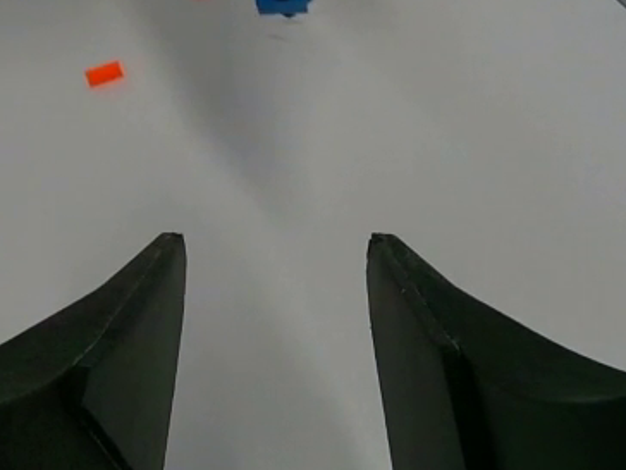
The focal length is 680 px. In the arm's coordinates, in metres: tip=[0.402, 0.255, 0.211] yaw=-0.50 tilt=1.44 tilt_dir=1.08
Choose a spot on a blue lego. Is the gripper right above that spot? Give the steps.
Blue lego: at (296, 2)
Spot straight below the gripper: (300, 451)
Gap right in the image: about 0.006 m
Gap up in the image: about 0.093 m
Image right, in the arm's axes = (cos(yaw), sin(yaw)) = (cos(-0.50), sin(-0.50)) = (0.878, -0.479)
Image up, in the arm's axes = (-sin(yaw), cos(yaw)) = (0.479, 0.878)
Move = gap right * image right + gap up * image up = 0.006 * (0.878, -0.479) + 0.093 * (0.479, 0.878) = (0.050, 0.079) m
Target = tip + move = (0.402, 0.255) + (0.050, 0.079) = (0.452, 0.334) m
Length of the move = sqrt(0.050^2 + 0.079^2) = 0.093 m
Lined up (within 0.02 m)? 0.093 >= 0.02, so no
